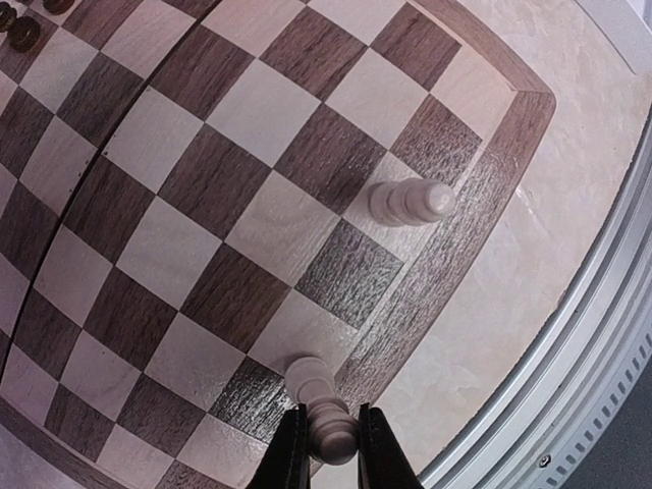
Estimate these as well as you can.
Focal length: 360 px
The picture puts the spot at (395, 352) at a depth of 13.6 cm.
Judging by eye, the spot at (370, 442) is 7.2 cm from the camera.
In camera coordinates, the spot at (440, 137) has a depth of 13.2 cm.
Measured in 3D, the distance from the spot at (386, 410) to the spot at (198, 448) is 9.1 cm.
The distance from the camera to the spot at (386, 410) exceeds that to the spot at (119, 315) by 4.7 cm.
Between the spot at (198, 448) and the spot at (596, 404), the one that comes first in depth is the spot at (198, 448).
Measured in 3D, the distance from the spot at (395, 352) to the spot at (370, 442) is 6.6 cm.
